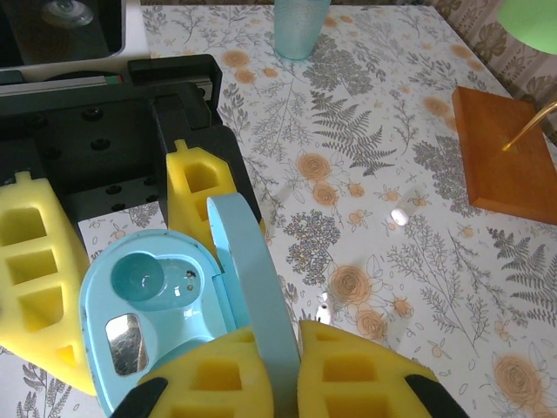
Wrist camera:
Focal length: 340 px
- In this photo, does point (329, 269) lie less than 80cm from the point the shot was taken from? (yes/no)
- Yes.
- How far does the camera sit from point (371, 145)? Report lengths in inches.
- 17.4in or so.
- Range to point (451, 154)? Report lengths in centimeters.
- It's about 45.6cm away.
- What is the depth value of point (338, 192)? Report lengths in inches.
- 15.5in or so.
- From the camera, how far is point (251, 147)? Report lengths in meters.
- Estimated at 0.411m.
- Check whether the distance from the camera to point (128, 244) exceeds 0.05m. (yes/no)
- Yes.
